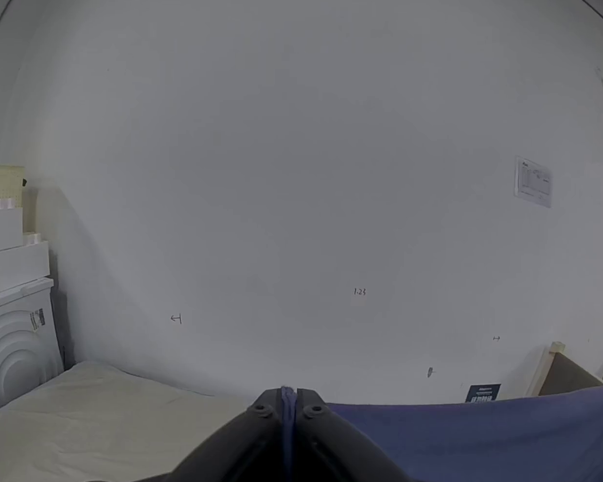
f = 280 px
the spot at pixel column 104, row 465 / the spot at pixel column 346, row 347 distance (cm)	84.9
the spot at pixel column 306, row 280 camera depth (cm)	89.5
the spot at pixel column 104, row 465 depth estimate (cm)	42.0
